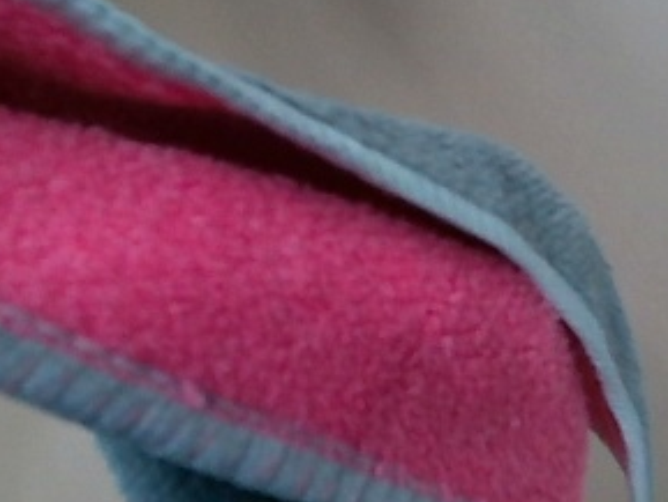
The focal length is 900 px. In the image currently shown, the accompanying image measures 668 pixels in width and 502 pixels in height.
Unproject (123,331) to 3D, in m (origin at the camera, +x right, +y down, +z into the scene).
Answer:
(-0.022, 0.008, 0.094)

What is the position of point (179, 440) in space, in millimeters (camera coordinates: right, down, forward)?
(-16, 19, 95)

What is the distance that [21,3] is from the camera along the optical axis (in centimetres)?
9.7

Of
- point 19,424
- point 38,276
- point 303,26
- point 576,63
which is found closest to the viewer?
point 38,276

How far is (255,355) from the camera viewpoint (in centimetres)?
10.2

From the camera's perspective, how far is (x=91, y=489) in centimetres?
65.0

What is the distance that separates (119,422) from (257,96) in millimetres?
40

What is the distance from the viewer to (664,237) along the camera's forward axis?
1.490 ft

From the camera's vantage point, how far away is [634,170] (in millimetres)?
458

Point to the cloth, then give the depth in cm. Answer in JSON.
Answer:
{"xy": [167, 218], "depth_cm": 10.4}

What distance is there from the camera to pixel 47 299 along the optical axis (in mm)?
91

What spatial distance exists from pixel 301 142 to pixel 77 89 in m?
0.028

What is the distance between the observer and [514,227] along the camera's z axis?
12.7 centimetres

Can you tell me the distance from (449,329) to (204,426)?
3.7 centimetres

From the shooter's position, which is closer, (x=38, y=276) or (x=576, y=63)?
(x=38, y=276)

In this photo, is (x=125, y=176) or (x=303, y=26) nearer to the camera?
(x=125, y=176)

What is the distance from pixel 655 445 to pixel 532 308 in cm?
37.7

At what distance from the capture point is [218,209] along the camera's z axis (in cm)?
10.8
